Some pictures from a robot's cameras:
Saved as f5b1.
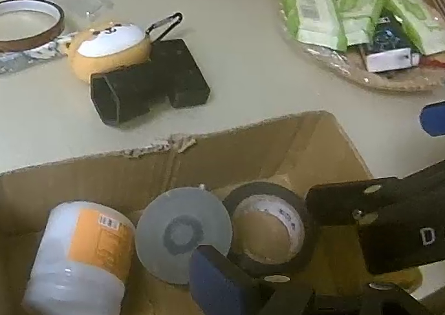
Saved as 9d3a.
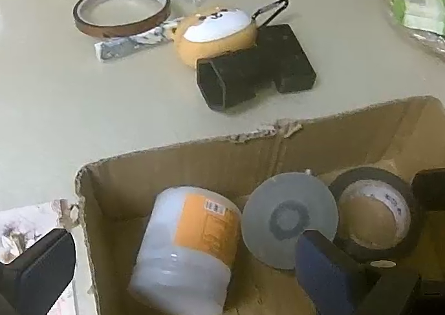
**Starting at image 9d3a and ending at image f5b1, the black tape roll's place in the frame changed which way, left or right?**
Left.

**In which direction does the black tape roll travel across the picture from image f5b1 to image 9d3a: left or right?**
Right.

